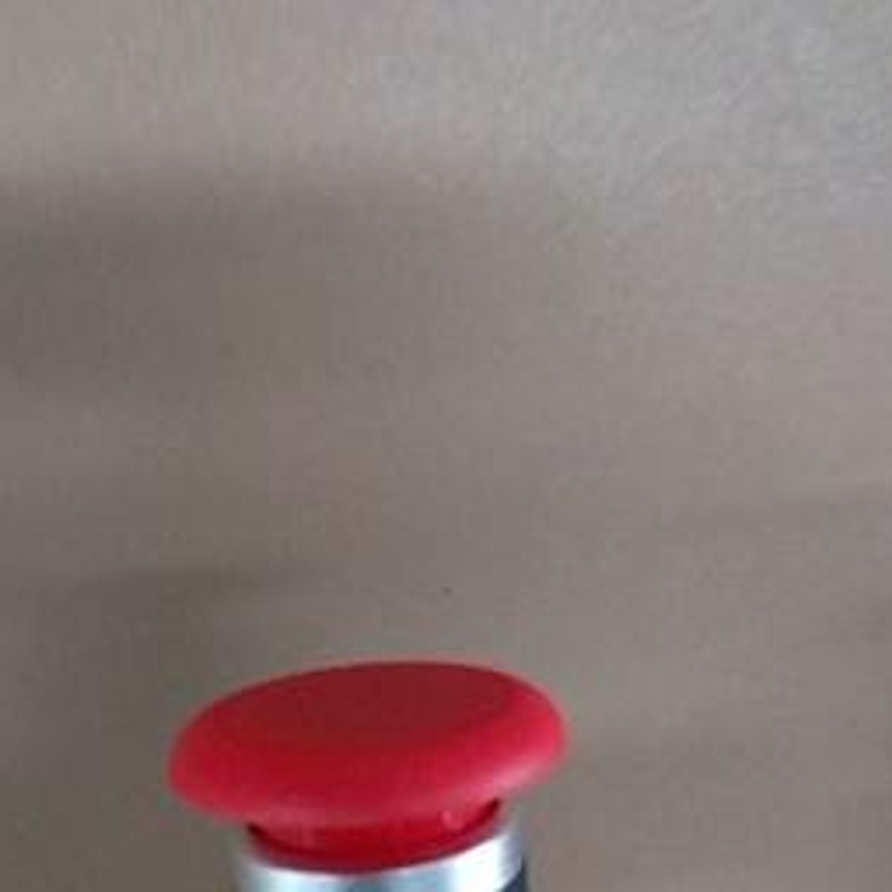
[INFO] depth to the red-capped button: 123 millimeters.
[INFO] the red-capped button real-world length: 37 millimeters.
